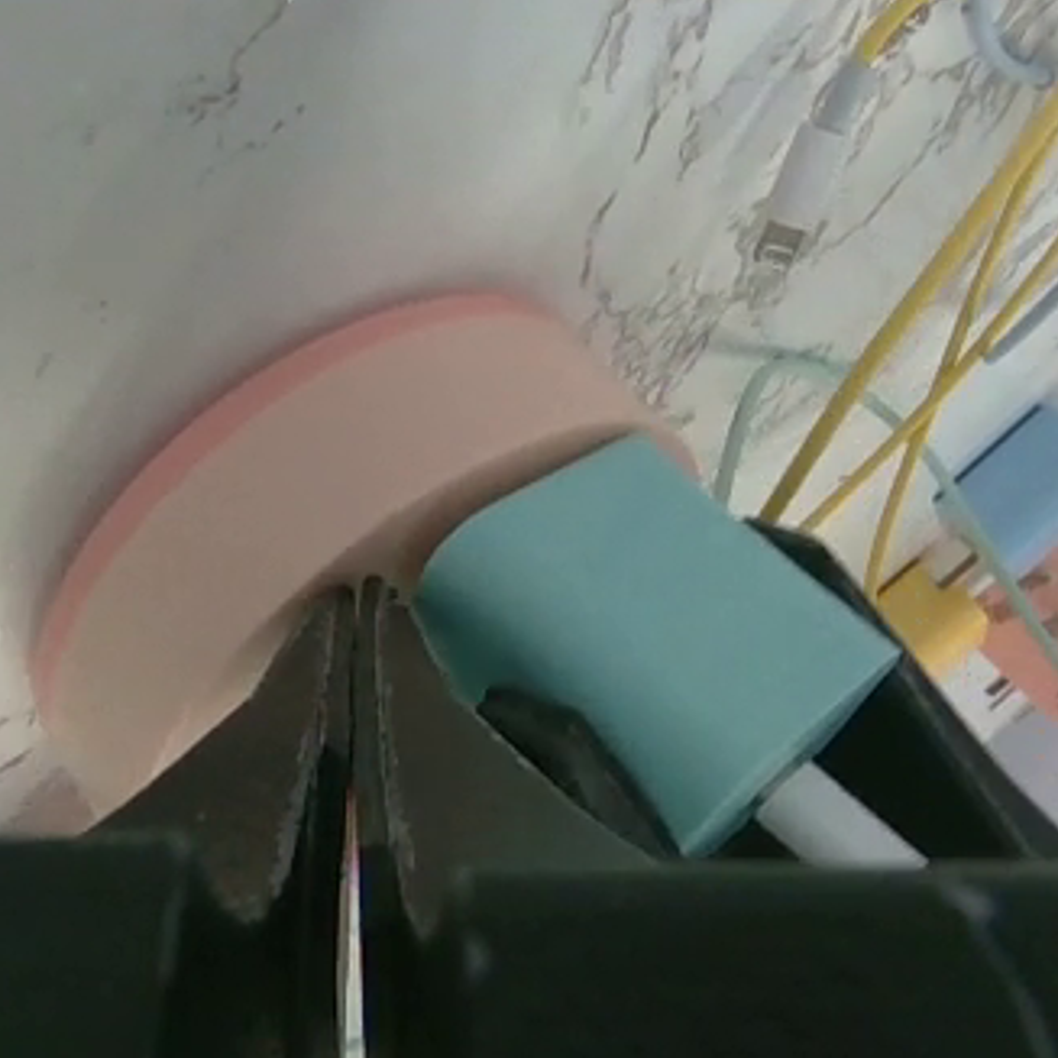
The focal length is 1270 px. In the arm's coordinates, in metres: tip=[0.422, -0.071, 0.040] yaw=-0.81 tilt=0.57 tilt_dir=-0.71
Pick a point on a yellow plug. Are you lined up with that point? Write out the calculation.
Yellow plug: pixel (933, 619)
Going straight down, the gripper lands at: (219, 436)
Gap right in the picture ≈ 0.224 m
Gap up in the picture ≈ -0.202 m
Picture right, in the arm's axes = (cos(yaw), sin(yaw)) = (cos(-0.81), sin(-0.81)) = (0.689, -0.724)
Picture up, in the arm's axes = (-sin(yaw), cos(yaw)) = (0.724, 0.689)
Move = gap right × picture right + gap up × picture up = 0.224 × (0.689, -0.724) + (-0.202) × (0.724, 0.689) = (0.008, -0.301) m
New position = tip + move = (0.422, -0.071) + (0.008, -0.301) = (0.430, -0.372) m
Distance to move = √(0.008² + (-0.301)²) = 0.301 m
Lined up (within 0.02 m)? 0.301 ≥ 0.02, so no
